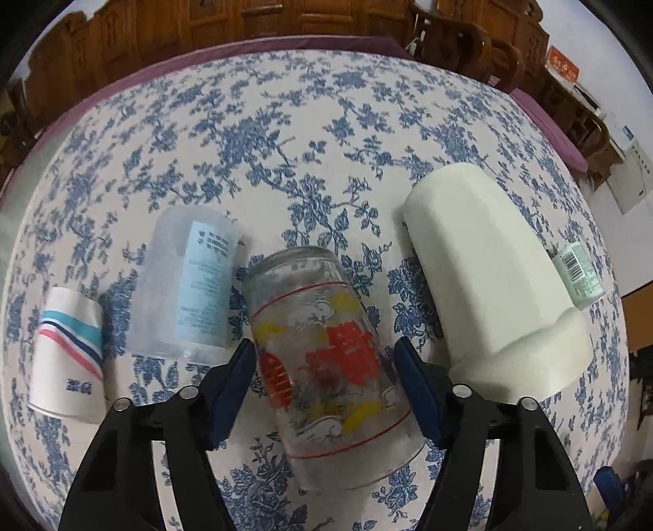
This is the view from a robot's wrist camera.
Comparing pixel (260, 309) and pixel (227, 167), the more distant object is pixel (227, 167).
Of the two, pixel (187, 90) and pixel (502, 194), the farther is pixel (187, 90).
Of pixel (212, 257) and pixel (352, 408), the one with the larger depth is pixel (212, 257).
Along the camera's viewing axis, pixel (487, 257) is 4.0 inches out.
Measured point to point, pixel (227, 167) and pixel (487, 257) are 8.1 inches apart.
